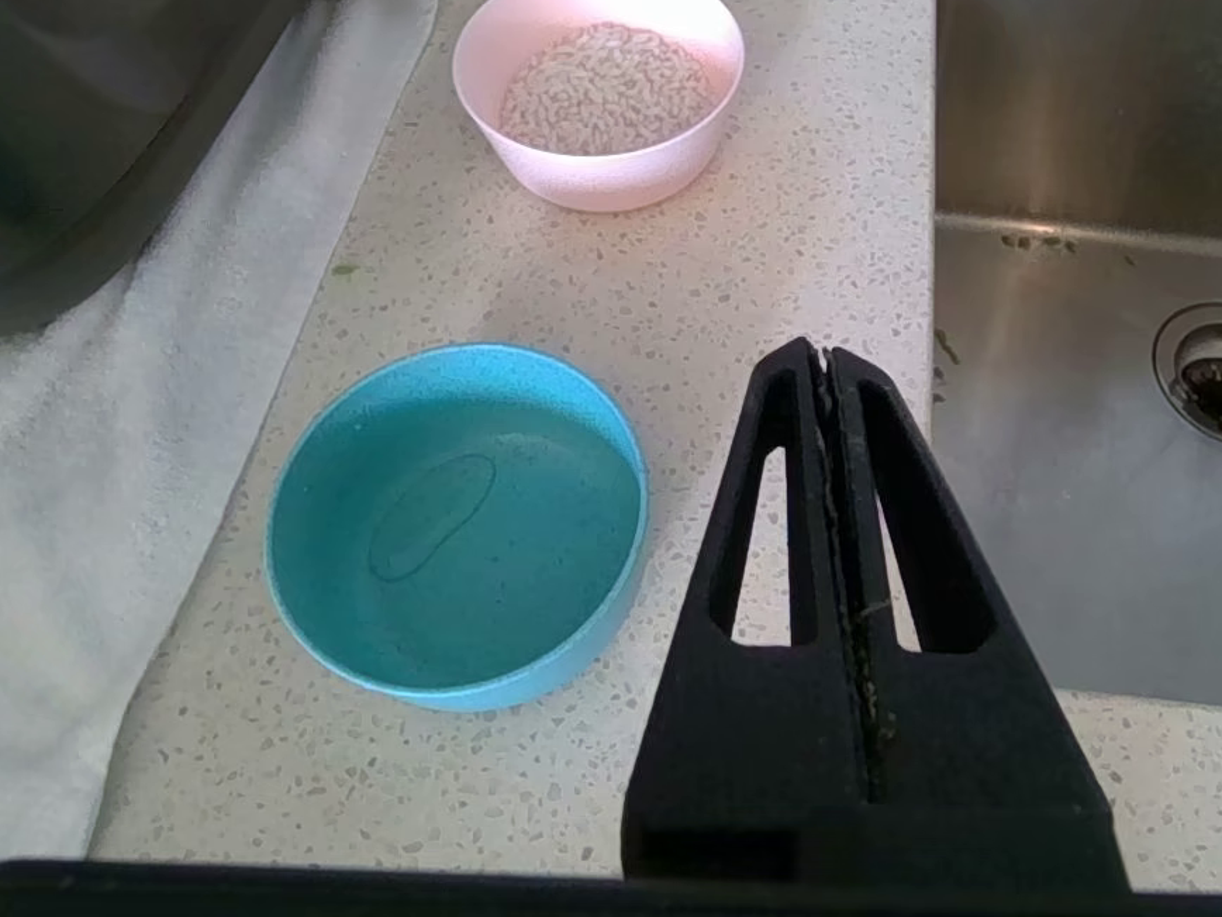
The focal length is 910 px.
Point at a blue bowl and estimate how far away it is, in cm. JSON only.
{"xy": [459, 489], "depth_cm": 33.2}
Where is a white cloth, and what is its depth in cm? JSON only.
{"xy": [40, 450], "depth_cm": 33.9}
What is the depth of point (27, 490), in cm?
33.1
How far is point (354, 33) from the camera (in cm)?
45.3
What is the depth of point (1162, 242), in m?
0.550
